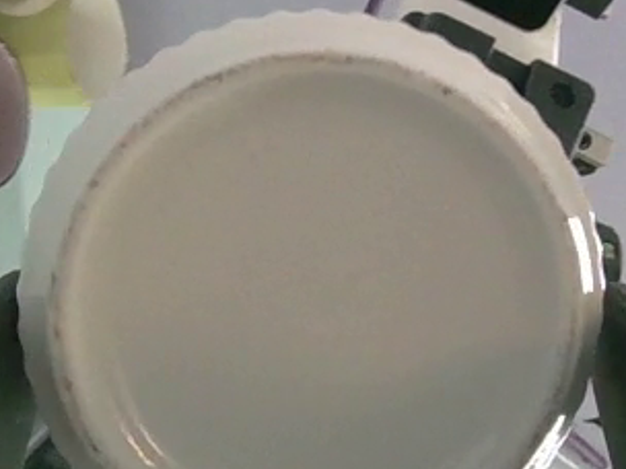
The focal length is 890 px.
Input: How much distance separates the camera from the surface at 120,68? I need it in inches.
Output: 24 inches
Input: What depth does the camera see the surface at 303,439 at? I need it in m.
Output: 0.13 meters
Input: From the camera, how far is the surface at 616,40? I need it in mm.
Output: 786 millimeters
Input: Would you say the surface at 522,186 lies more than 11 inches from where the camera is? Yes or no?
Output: no
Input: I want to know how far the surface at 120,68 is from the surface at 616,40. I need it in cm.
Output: 45 centimeters
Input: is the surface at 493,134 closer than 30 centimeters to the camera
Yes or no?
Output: yes
